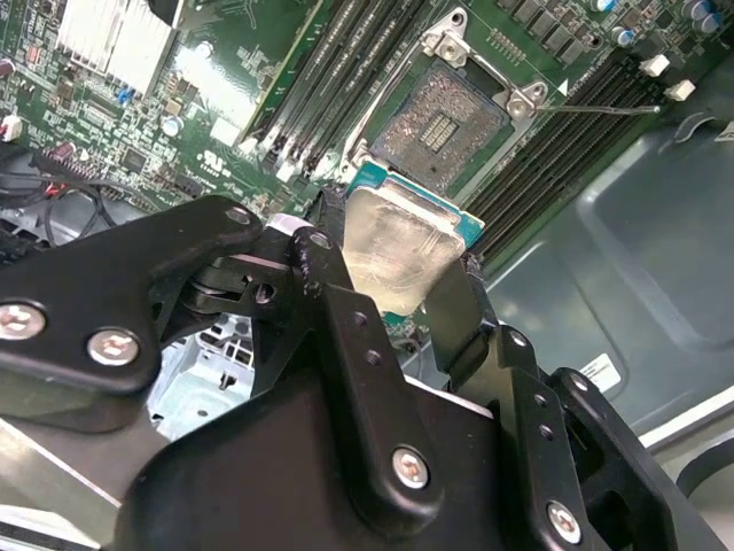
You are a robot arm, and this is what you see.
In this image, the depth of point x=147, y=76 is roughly 0.225 m.
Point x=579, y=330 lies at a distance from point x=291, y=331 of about 0.171 m.
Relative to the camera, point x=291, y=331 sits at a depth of 0.097 m.
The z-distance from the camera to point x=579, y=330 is 0.219 m.
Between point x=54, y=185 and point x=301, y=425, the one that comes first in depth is point x=301, y=425.
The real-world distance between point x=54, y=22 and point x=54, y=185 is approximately 0.089 m.
